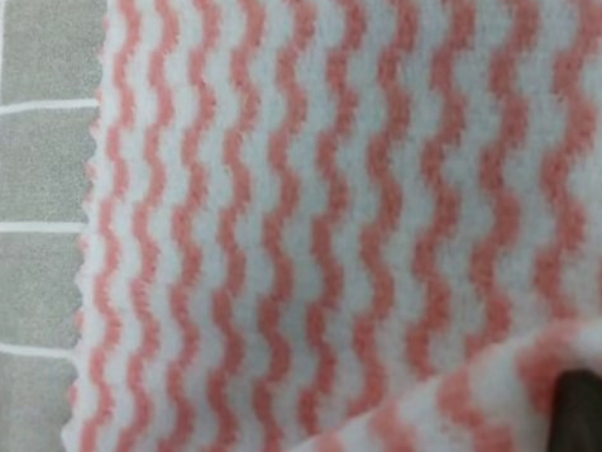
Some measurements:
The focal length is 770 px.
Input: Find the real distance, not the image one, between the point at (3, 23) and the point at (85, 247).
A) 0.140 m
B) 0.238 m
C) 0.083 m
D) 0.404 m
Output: C
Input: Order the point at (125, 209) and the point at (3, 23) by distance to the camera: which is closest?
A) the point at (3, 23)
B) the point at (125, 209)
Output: B
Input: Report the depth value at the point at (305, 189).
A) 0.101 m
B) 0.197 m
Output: B
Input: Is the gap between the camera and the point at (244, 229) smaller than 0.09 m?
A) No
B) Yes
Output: A
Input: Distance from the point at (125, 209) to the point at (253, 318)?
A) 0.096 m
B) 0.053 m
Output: B
